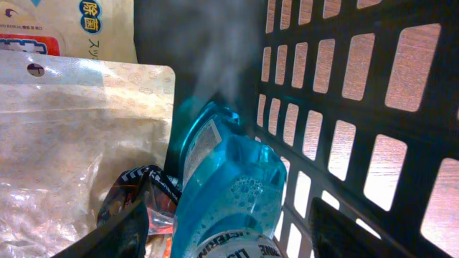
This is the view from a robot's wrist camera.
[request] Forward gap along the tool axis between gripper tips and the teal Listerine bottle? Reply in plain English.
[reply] Approx. 0.8 cm.
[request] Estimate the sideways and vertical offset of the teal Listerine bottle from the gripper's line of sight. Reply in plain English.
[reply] Shift it 0.2 cm right and 1.4 cm up.
